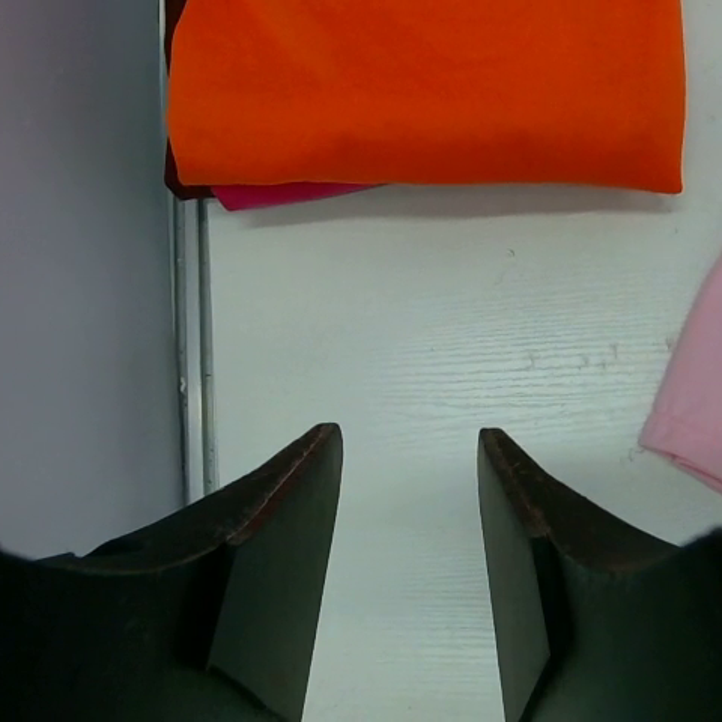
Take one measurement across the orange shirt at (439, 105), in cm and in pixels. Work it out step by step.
Physical size ≈ 26.7 cm
Edges: (169, 105), (685, 105)
Apparent size = 685 - 169 = 516 px
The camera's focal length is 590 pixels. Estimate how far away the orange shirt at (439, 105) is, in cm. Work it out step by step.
Depth = focal length * physical size / apparent size = 590 * 26.7 / 516 = 30.5 cm
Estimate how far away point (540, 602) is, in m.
0.07
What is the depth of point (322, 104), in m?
0.30
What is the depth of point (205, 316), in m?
0.39
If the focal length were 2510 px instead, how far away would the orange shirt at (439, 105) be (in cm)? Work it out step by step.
Depth = focal length * physical size / apparent size = 2510 * 26.7 / 516 = 129.9 cm
